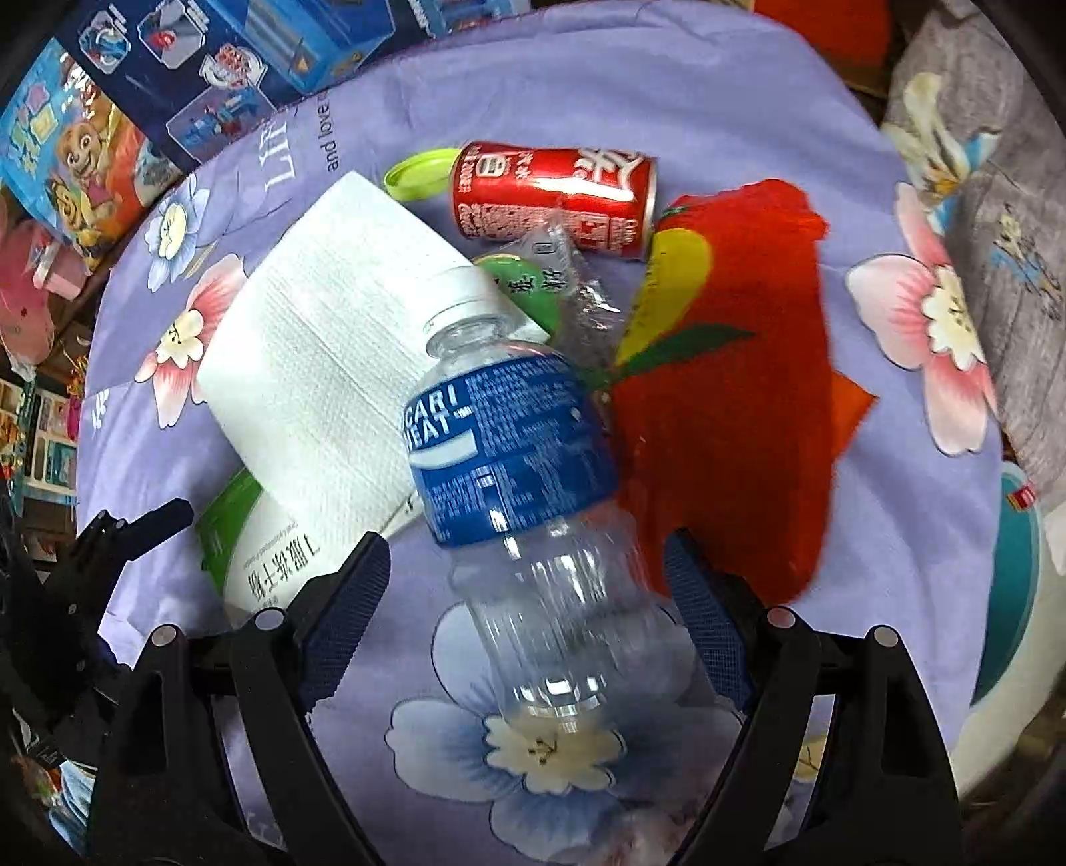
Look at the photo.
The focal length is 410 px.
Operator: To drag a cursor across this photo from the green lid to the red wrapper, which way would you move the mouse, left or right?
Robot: Right.
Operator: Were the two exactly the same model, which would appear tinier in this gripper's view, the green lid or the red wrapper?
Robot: The green lid.
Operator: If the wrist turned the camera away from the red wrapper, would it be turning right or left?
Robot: Left.
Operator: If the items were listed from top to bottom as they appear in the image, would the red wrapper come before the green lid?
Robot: No.
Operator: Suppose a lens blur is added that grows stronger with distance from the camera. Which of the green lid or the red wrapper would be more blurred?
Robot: The green lid.
